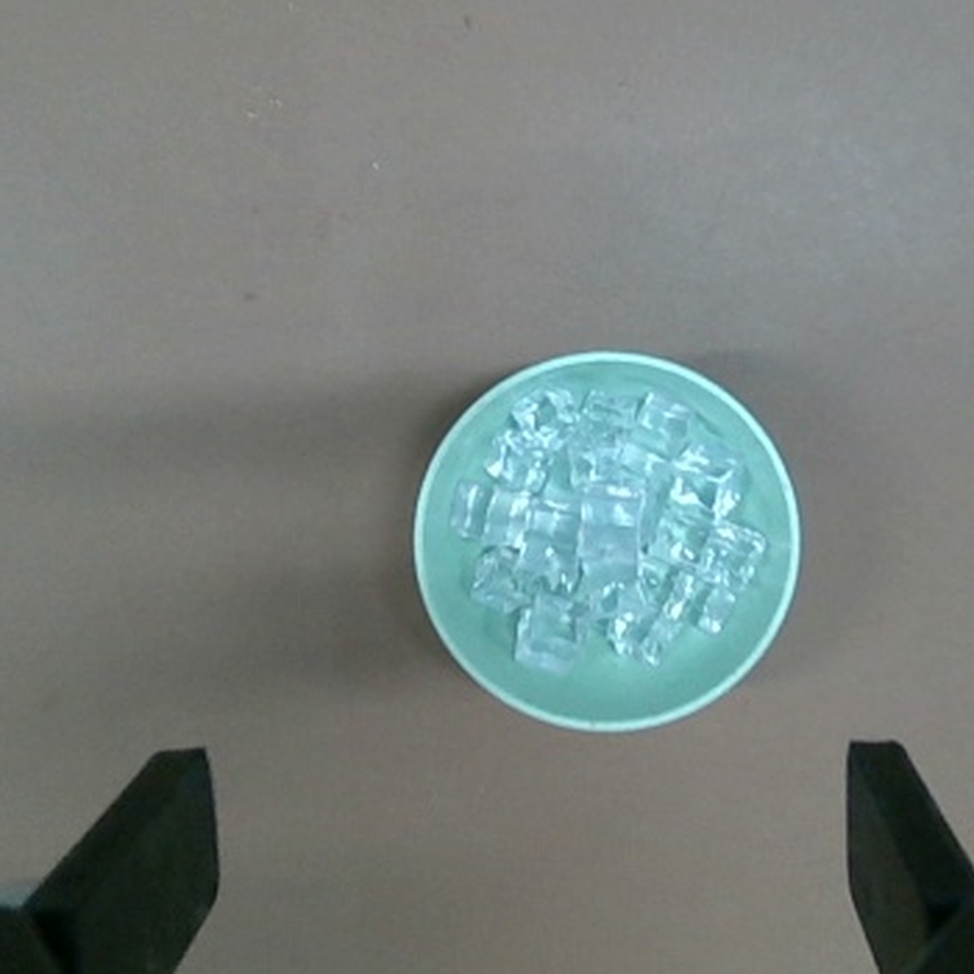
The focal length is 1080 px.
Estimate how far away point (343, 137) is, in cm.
41.7
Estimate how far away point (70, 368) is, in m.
0.426
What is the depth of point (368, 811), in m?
0.439
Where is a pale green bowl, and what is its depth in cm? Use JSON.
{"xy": [610, 691], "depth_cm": 39.7}
